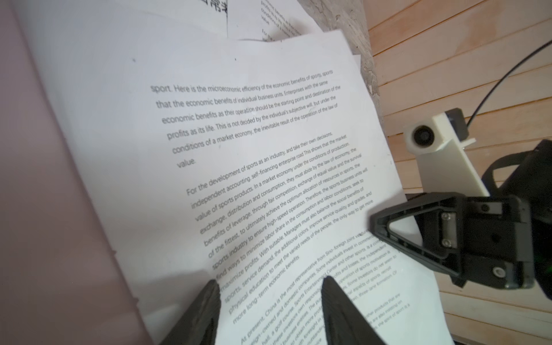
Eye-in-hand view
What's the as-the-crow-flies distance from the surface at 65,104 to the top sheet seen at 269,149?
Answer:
9.7 cm
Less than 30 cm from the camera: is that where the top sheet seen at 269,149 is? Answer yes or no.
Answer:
yes
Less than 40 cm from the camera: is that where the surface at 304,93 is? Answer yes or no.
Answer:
yes
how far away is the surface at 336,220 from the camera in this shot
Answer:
15.7 cm
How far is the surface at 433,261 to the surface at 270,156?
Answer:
15.7 cm
